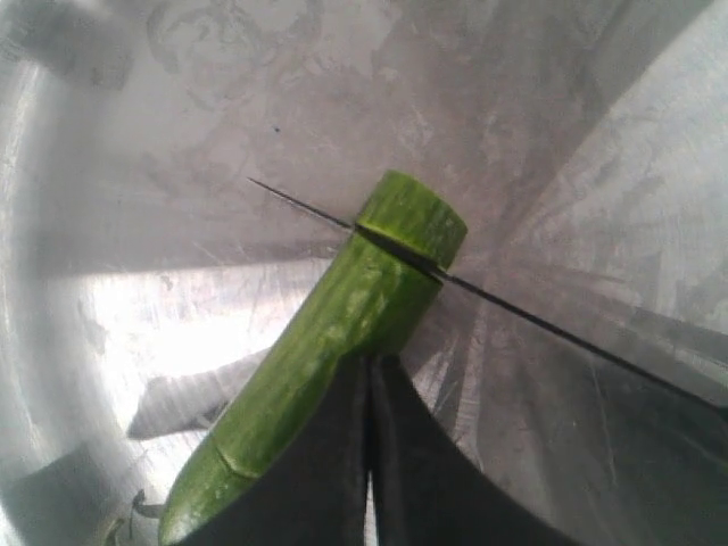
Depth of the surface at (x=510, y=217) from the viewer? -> 150 mm
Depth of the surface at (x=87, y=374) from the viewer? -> 147 mm
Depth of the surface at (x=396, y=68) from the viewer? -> 148 mm
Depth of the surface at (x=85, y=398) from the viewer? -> 146 mm
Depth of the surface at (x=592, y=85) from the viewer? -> 155 mm
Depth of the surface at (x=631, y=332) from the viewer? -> 151 mm
